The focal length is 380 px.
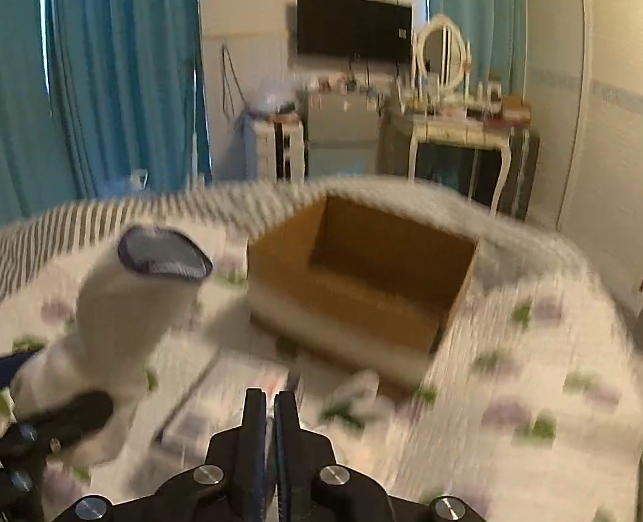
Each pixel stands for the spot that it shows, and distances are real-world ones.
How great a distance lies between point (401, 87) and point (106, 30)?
1804mm

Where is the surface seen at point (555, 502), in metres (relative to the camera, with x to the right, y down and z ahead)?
(0.171, 0.156, 0.181)

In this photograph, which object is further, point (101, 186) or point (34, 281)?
point (101, 186)

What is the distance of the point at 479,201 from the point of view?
252.2 cm

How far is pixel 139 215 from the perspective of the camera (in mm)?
606

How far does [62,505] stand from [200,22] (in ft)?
7.51

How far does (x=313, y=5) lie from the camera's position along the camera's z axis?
70.90 inches

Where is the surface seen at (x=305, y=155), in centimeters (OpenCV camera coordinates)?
(-7.6, -55.7, 192.9)

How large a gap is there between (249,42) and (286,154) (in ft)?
2.50

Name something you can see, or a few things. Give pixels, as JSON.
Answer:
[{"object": "box", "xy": [360, 291]}]

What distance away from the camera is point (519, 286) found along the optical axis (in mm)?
454

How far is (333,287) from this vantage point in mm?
344

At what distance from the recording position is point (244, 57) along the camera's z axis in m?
1.93

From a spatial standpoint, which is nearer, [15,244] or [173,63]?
[15,244]

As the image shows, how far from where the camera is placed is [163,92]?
6.382 ft

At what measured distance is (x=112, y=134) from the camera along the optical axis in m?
1.94

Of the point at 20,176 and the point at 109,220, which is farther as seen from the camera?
the point at 20,176

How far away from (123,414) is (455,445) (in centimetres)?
25.0
